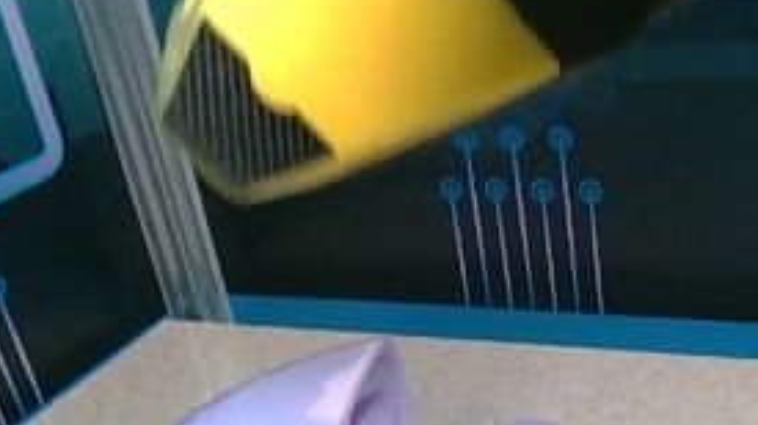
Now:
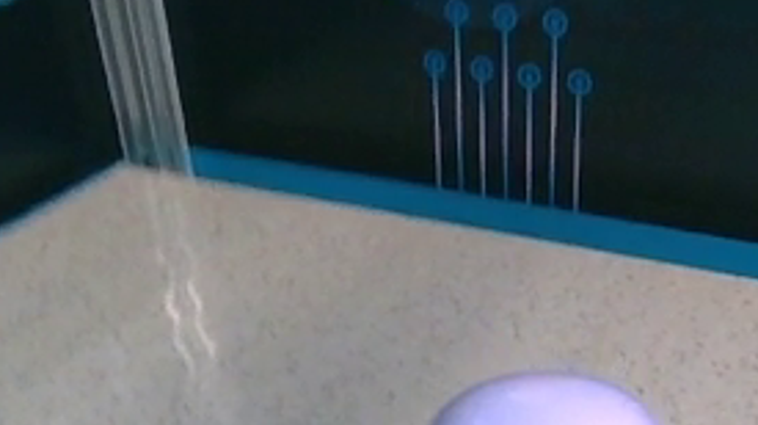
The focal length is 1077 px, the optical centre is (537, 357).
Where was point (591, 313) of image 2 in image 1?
[626, 413]
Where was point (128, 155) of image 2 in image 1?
[171, 311]
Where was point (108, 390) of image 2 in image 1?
out of view
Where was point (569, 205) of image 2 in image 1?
[595, 309]
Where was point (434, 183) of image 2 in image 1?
[463, 303]
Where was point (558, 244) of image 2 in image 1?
[588, 348]
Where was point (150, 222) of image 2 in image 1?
[197, 372]
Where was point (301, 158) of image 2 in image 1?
[335, 293]
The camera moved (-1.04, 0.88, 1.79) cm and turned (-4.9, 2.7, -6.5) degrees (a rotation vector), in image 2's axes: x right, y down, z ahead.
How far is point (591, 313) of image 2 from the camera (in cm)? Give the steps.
In image 1: (626, 413)
Lens distortion: small
With the camera's turn undone = (626, 413) rotated by (4.9, -2.7, 6.5) degrees = (573, 328)
Shift in x = 573 − 591 = -18 px
Pixels from centre = 573 − 537 = 36 px
Depth = (focal length × move right − pixels from centre × move ahead) ÷ shift = (1077 × (-1.04) − 36 × 1.79) ÷ (-18) = (-1120.08 − 64.44) ÷ (-18) = -1184.52 ÷ (-18) = 65.8 cm
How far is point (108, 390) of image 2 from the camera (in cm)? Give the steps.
In image 1: out of view, so can't triangulate
Estimated depth ≈ 58.2 cm
